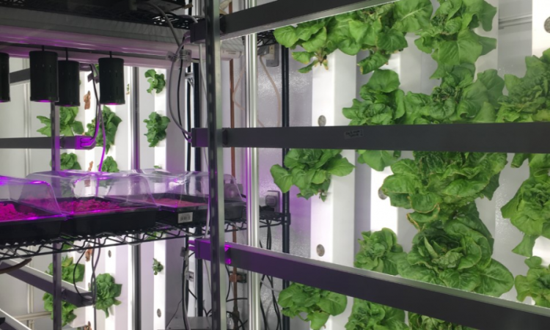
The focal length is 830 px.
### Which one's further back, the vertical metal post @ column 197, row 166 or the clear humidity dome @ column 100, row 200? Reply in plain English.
I'd go with the vertical metal post.

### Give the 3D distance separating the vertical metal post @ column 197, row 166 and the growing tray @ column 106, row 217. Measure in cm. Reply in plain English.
My estimate is 97 centimetres.

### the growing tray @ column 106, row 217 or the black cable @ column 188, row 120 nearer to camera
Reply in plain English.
The growing tray is nearer.

